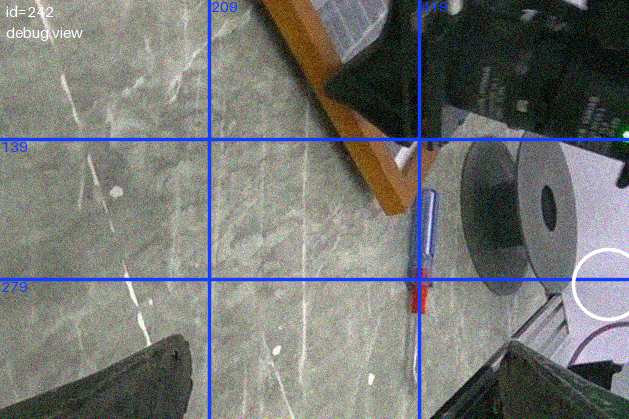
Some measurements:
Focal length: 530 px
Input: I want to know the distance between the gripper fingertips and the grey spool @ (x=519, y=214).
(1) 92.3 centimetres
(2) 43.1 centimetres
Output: (2) 43.1 centimetres
